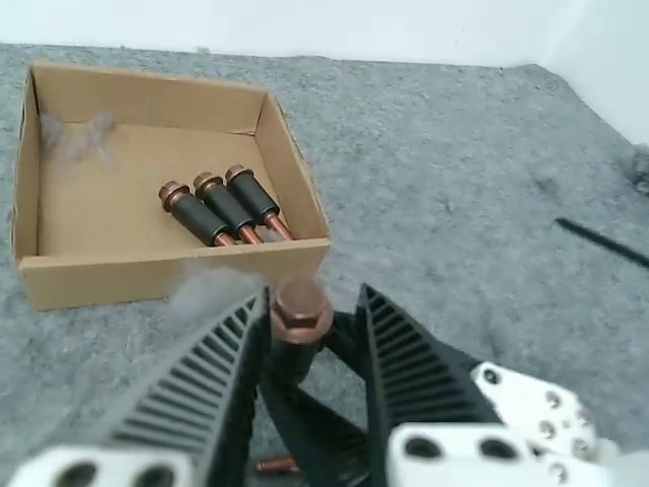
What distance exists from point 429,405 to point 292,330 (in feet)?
0.17

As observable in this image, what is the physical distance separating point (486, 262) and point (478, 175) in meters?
0.12

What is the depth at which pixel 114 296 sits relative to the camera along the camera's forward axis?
0.27 m

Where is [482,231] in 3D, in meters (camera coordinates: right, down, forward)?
(0.145, -0.015, 0.417)

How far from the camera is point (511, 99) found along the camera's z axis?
609 millimetres

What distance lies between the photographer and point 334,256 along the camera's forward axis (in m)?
0.35

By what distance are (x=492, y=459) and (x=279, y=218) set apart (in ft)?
0.88

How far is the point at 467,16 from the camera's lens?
2.001ft

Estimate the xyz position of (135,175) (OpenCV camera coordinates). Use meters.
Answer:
(-0.139, -0.054, 0.341)

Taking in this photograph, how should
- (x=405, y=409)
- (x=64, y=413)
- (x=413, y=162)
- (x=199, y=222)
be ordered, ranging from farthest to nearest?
1. (x=413, y=162)
2. (x=199, y=222)
3. (x=64, y=413)
4. (x=405, y=409)

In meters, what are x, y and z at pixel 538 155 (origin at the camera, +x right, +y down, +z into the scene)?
(0.250, -0.107, 0.532)

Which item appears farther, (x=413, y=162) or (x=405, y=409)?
(x=413, y=162)

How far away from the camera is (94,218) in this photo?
308mm

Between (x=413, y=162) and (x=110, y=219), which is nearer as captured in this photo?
(x=110, y=219)

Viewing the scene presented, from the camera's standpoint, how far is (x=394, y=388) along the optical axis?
0.09 meters

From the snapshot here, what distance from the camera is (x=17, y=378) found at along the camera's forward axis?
226mm

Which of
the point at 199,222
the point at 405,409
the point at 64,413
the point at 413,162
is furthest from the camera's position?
the point at 413,162

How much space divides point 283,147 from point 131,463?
0.31 m

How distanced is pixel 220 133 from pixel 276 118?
0.06 metres

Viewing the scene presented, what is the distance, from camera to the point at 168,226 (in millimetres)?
319

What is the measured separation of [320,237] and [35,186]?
187mm

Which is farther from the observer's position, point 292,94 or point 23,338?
point 292,94

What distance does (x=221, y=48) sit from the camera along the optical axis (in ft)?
1.62
